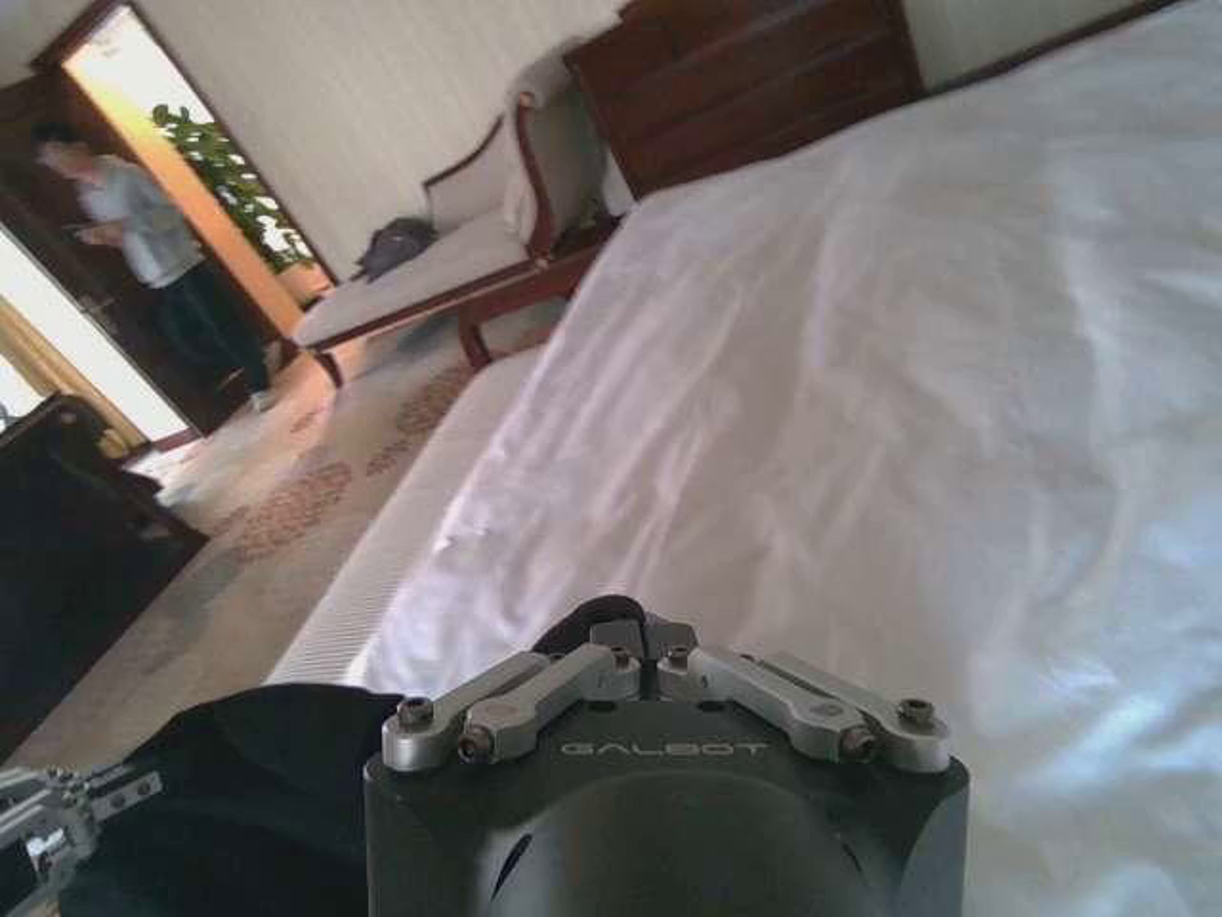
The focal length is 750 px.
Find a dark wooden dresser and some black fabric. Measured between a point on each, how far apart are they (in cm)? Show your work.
Dark wooden dresser: pixel (701, 86), depth ~ 269.2 cm
Black fabric: pixel (201, 319), depth ~ 444.1 cm
Gap in the image plane ~ 279.5 cm
Depth gap = 444.1 - 269.2 = 174.9 cm
Straight-line distance = sqrt(gap in the image plane**2 + depth gap**2) = sqrt(279.5**2 + 174.9**2) = 329.7 cm
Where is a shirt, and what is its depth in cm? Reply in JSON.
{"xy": [159, 243], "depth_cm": 411.5}
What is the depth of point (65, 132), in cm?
396.2
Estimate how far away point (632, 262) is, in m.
1.358
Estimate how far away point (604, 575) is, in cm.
71.8
